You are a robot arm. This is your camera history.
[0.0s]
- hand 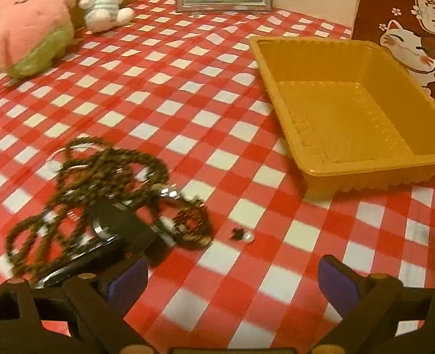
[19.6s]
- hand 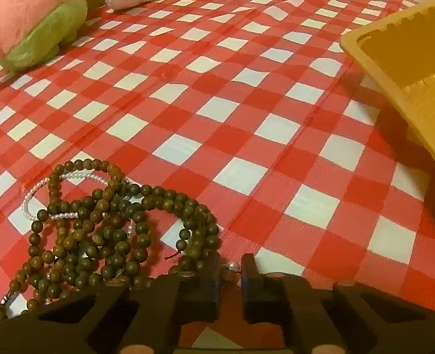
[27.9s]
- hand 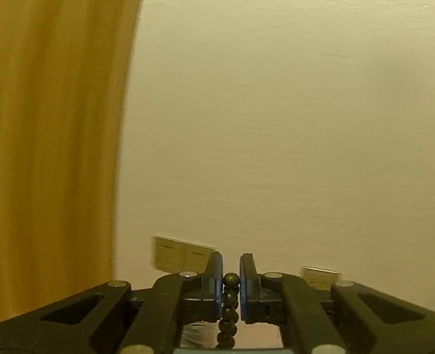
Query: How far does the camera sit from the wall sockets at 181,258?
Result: 31.7 in
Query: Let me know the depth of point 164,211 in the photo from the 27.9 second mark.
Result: 32.4 in
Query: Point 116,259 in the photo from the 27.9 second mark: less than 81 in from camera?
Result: yes
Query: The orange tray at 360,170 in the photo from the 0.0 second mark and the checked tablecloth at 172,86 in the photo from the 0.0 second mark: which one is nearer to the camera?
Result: the orange tray
